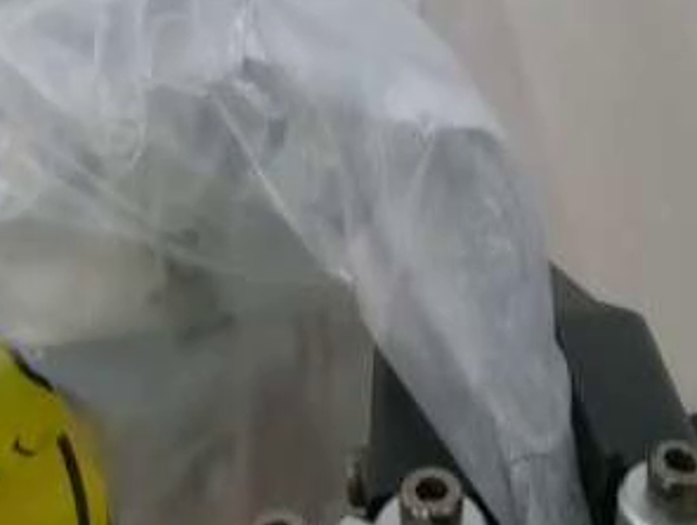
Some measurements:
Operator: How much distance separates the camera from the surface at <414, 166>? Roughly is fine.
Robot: ~0.10 m
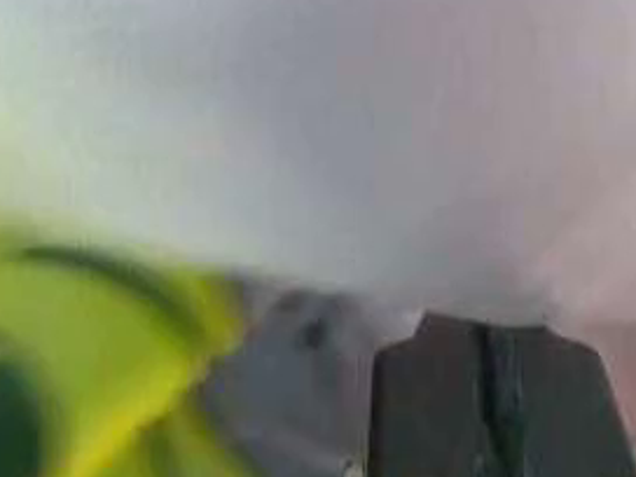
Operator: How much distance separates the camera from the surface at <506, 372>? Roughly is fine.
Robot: ~0.11 m
